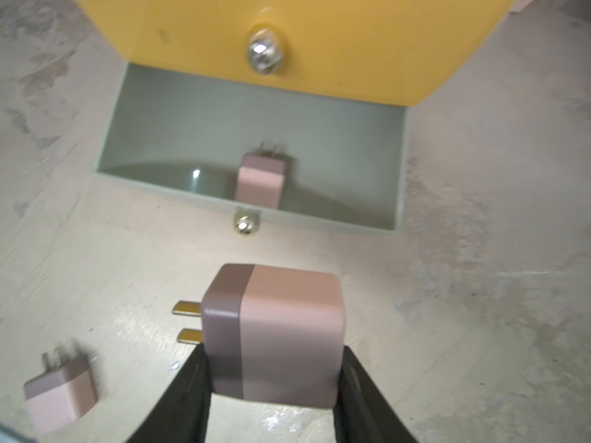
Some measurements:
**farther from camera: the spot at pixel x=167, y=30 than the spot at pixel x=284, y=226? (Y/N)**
N

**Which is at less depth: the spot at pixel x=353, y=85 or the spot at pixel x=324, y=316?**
the spot at pixel x=324, y=316

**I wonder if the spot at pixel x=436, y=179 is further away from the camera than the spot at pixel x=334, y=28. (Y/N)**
Y

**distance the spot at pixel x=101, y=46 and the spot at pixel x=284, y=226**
29.4 cm

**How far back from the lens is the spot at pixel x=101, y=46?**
27.2 cm

